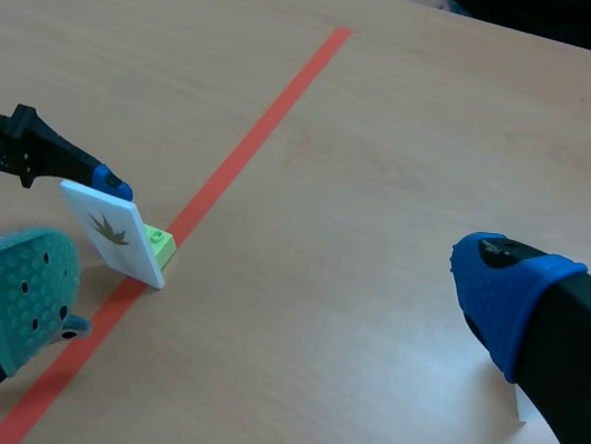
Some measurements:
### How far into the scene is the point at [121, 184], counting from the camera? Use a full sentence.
From the viewpoint of this photo, the point at [121, 184] is 340 millimetres away.

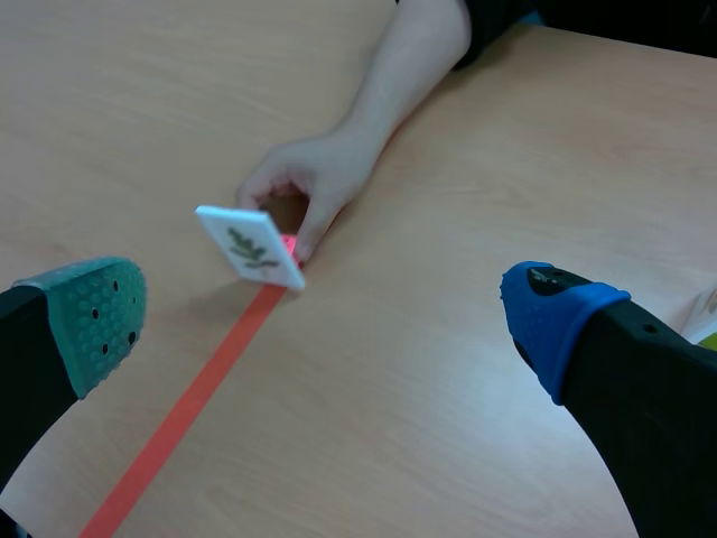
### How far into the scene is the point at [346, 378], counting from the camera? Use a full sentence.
From the viewpoint of this photo, the point at [346, 378] is 348 millimetres away.

